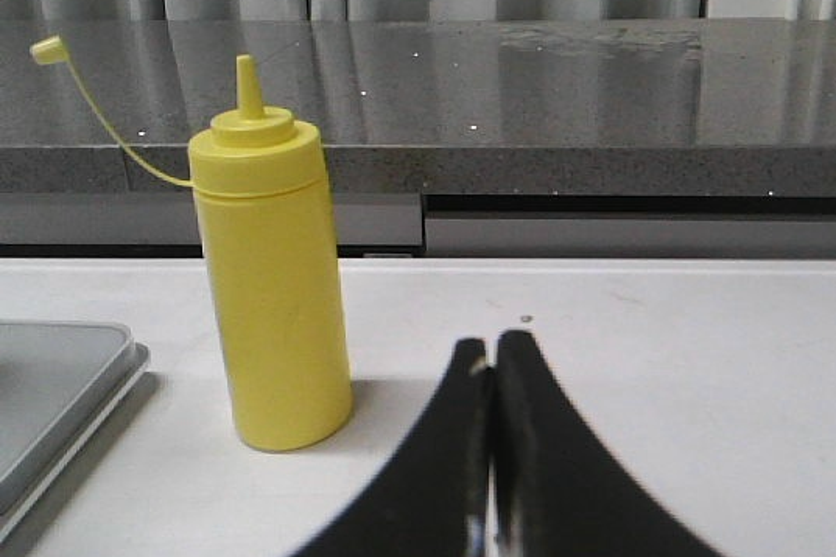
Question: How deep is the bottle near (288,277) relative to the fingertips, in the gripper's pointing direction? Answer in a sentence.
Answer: The gripper's remaining advance to be level with the bottle near (288,277) is 9.0 inches.

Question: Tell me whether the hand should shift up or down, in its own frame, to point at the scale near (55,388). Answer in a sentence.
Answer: In the tool frame, the vertical direction toward the scale near (55,388) is down.

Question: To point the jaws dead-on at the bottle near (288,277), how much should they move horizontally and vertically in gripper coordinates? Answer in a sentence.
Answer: To center the bottle near (288,277) on the tool axis, the gripper moves 4.0 inches to the left and 3.9 inches down.

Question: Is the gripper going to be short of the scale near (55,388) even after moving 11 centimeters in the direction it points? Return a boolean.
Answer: True

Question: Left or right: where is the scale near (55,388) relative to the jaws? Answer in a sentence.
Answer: Relative to my fingers, the scale near (55,388) is on my left.

